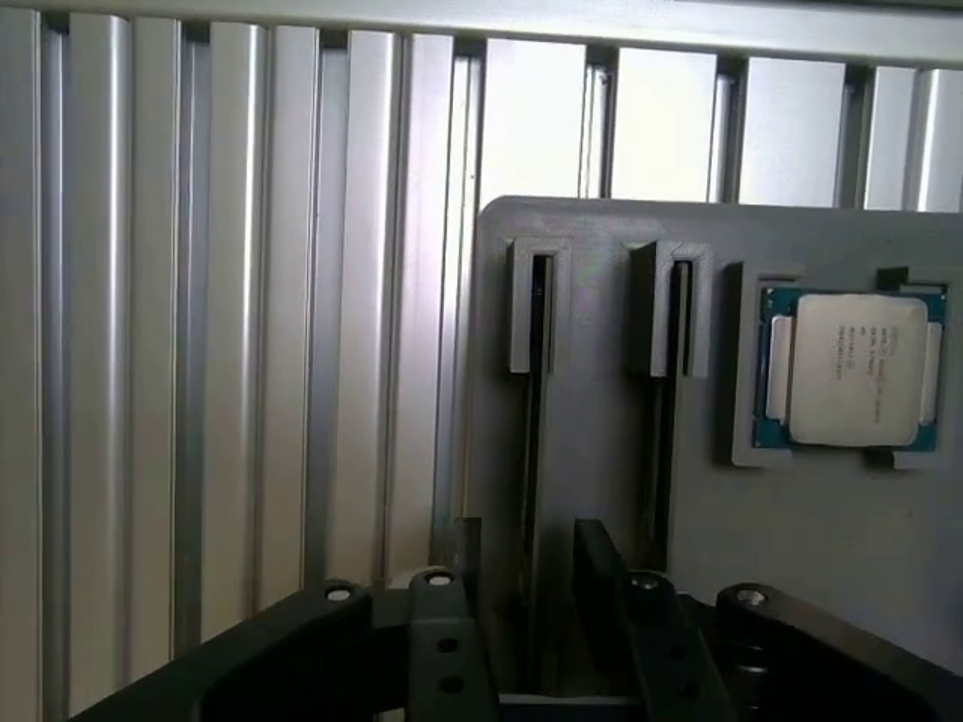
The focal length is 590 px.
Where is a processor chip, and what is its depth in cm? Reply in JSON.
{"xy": [850, 360], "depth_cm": 16.2}
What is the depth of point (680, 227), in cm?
17.2
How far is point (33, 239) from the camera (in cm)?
17.4
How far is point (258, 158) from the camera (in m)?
0.176
